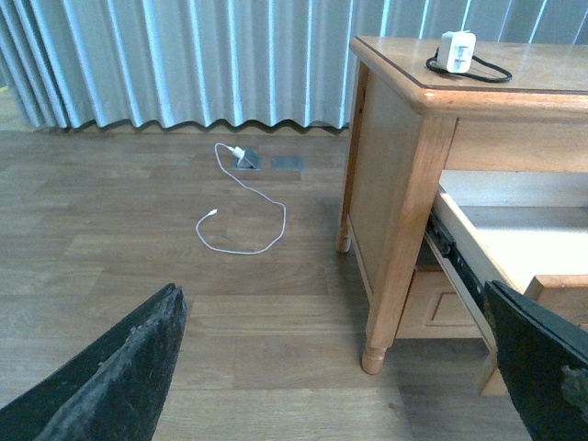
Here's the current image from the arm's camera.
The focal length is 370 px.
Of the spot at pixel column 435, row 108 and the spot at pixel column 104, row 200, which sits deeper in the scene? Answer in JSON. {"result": "spot at pixel column 104, row 200"}
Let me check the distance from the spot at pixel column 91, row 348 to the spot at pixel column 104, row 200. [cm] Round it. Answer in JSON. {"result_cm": 126}
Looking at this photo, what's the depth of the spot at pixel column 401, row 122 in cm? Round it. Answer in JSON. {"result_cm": 45}
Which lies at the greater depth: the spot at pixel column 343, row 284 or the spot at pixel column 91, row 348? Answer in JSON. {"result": "spot at pixel column 343, row 284"}
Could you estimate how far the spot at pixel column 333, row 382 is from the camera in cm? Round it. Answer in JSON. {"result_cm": 66}
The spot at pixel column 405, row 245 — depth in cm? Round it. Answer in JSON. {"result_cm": 48}
